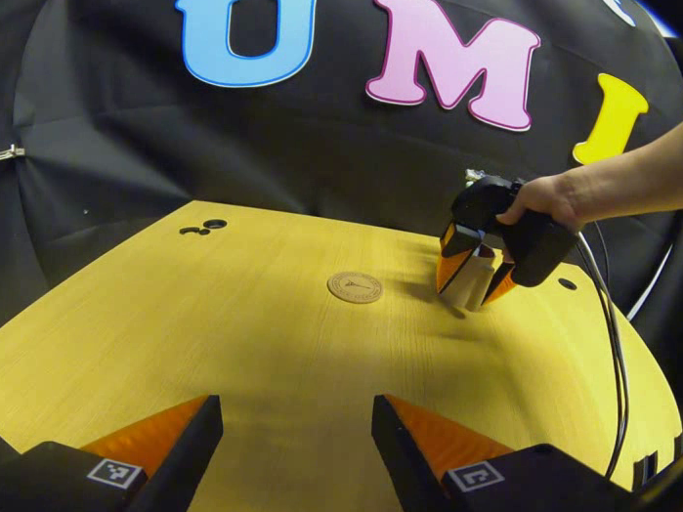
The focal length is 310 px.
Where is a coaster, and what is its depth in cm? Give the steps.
Pixel: (355, 286)
Edges: (327, 287), (382, 287)
Size in the image = 382 - 327 = 55 px
Real size ≈ 9.0 cm
Depth = focal length * real size / size in the image = 310 * 9.0 / 55 = 50.7 cm
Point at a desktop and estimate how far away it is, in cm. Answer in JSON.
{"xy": [224, 325], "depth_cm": 38.1}
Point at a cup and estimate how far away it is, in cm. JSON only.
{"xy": [468, 281], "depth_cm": 40.0}
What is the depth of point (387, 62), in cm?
46.8
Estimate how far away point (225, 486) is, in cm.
18.9
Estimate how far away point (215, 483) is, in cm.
19.0
